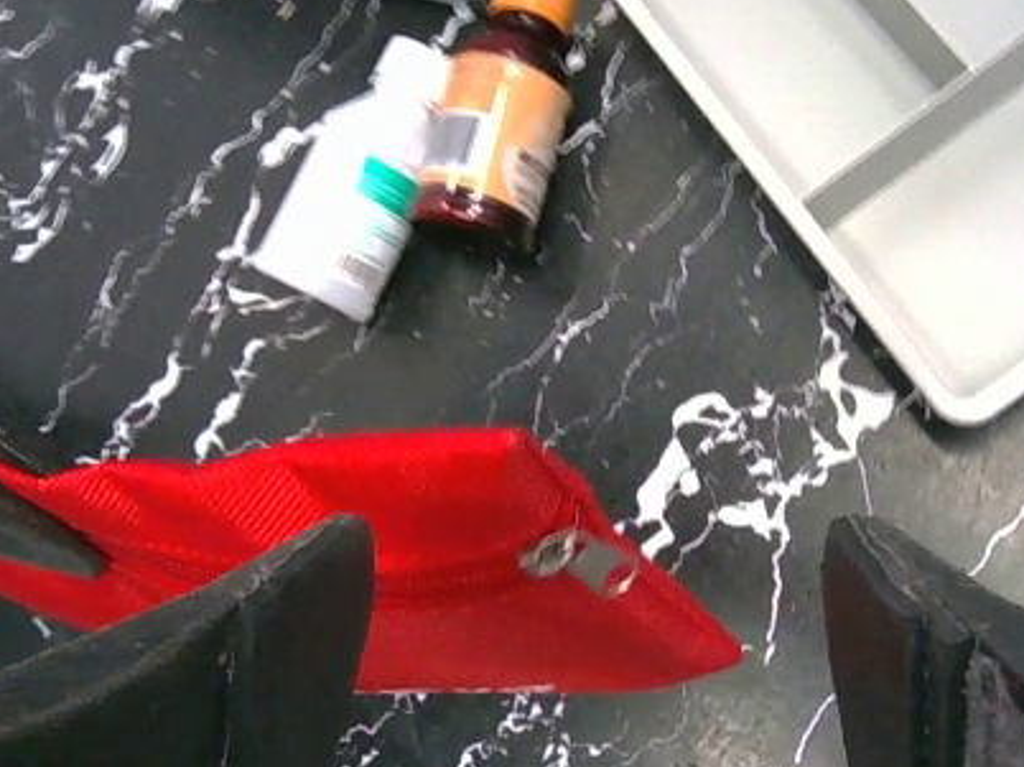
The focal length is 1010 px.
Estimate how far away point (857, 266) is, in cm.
33.5
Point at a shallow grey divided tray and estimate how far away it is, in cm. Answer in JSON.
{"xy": [1009, 100], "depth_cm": 33.1}
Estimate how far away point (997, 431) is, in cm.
31.6
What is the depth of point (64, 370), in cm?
42.5
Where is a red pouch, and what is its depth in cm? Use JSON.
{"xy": [510, 587], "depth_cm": 19.0}
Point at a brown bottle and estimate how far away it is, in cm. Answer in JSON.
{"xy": [505, 103], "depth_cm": 34.0}
